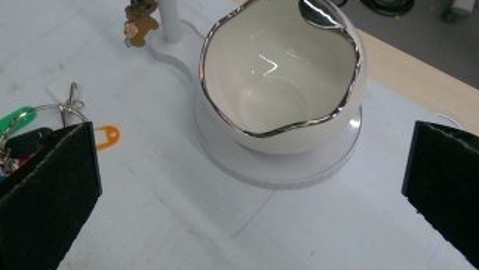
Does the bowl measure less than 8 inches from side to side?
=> yes
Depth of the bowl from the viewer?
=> about 12.4 inches
